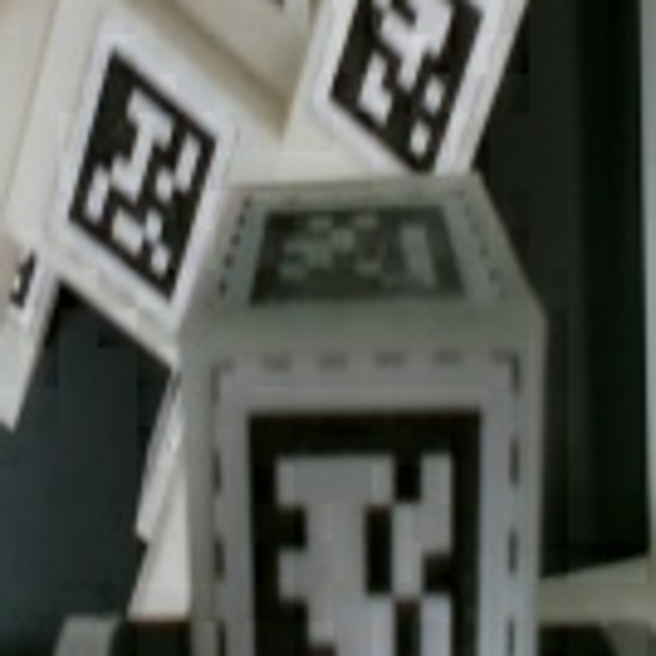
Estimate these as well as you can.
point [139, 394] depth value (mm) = 246
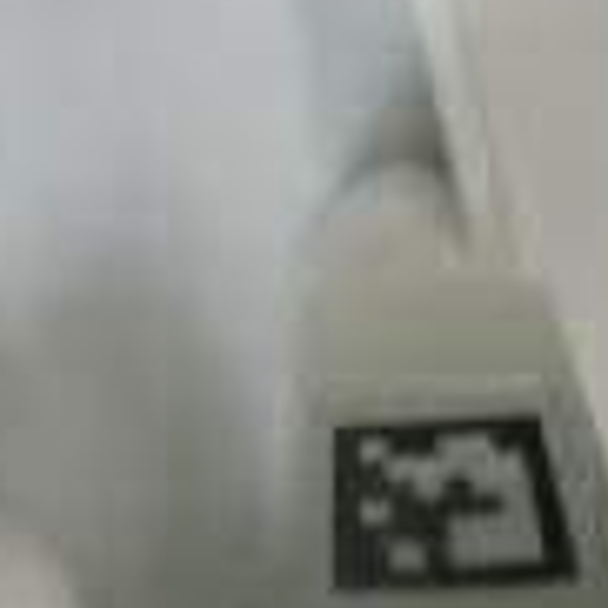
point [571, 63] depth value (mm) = 122
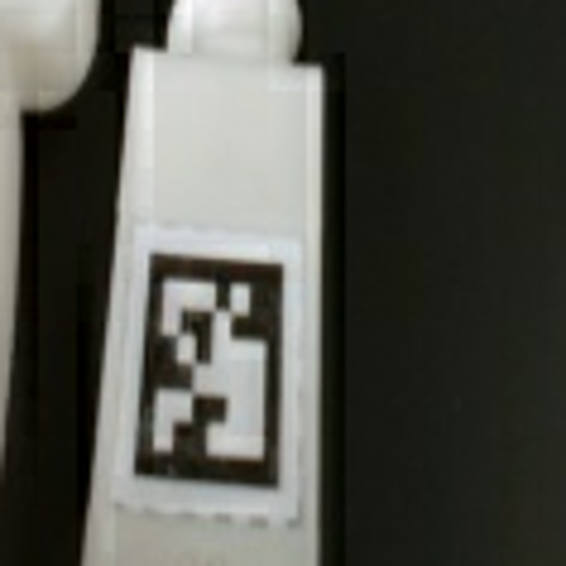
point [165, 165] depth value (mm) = 117
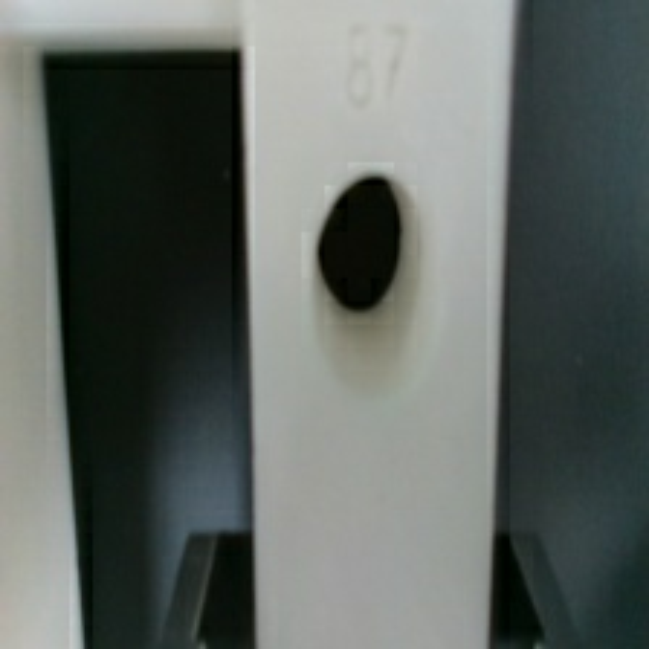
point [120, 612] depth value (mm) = 99
